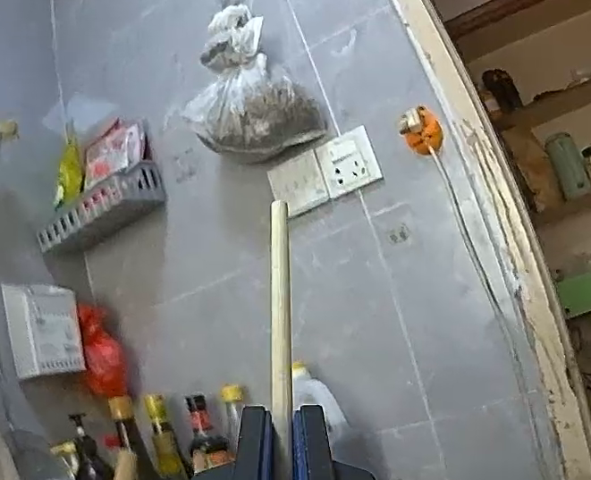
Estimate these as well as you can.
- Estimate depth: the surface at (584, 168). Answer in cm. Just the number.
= 180
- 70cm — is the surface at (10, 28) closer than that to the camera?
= No
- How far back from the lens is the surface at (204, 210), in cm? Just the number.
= 93
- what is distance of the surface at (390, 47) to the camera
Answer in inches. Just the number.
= 31
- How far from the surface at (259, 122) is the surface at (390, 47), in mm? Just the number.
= 232
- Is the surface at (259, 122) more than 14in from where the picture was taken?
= Yes
